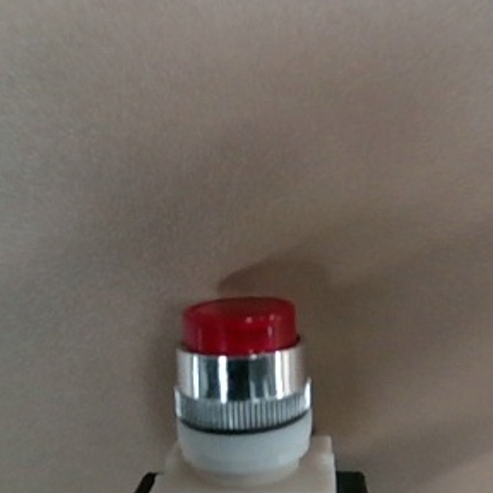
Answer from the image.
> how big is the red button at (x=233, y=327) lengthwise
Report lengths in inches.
0.9 in
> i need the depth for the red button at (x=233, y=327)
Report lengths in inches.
5.0 in
